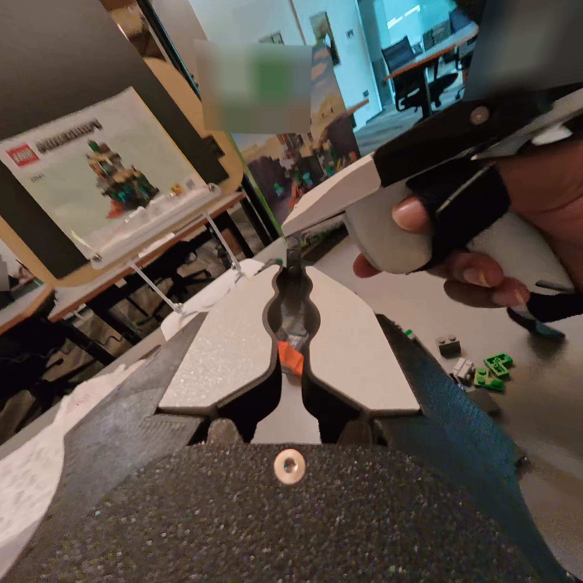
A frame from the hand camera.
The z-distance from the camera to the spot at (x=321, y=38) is 179.1 inches.
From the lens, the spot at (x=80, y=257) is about 14.3 inches away.
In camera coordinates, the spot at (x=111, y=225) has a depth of 14.6 inches.
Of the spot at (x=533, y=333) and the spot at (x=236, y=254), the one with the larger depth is the spot at (x=236, y=254).
